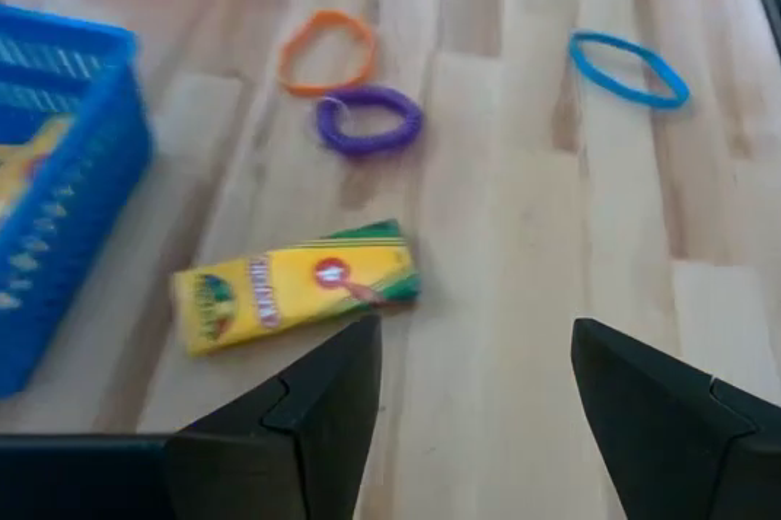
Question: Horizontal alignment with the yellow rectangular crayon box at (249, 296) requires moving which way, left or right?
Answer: left

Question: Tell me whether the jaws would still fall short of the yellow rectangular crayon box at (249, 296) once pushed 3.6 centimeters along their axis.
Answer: yep

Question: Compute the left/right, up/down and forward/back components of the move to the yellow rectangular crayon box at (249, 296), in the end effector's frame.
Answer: left 8.3 centimeters / down 2.2 centimeters / forward 7.4 centimeters

